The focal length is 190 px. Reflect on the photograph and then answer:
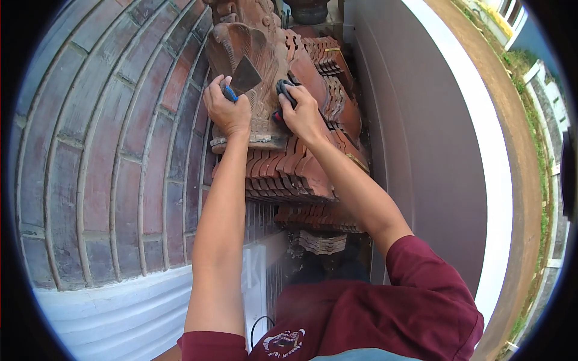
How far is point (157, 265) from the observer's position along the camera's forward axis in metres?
0.26

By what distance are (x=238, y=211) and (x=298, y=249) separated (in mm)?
1160

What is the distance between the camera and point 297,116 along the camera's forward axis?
1.136 feet

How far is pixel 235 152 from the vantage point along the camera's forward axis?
1.010 ft

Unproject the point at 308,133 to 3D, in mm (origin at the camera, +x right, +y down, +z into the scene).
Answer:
(31, -77, 347)

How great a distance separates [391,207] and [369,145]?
1.05 meters

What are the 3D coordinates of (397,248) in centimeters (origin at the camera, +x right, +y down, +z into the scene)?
(16.8, 11.8, 24.4)

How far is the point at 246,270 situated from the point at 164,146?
513 millimetres

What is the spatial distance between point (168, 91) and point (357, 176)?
42.7 centimetres

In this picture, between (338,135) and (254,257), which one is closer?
(254,257)

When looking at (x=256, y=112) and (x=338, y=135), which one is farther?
(x=338, y=135)

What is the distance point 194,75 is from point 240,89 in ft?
0.74

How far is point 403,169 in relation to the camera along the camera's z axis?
2.332 ft

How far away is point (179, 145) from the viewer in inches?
13.98

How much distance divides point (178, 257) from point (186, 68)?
44.3 centimetres

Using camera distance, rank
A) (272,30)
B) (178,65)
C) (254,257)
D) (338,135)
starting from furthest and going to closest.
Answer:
(338,135), (254,257), (272,30), (178,65)

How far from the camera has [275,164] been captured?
1.543 ft

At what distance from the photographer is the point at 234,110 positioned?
0.31 m

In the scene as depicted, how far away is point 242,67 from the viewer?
0.24 meters

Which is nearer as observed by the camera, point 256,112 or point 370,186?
point 370,186

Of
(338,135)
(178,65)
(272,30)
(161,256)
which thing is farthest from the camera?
(338,135)

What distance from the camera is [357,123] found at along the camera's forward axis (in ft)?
3.42

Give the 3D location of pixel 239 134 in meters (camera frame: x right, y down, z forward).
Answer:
(-0.096, -0.071, 0.321)
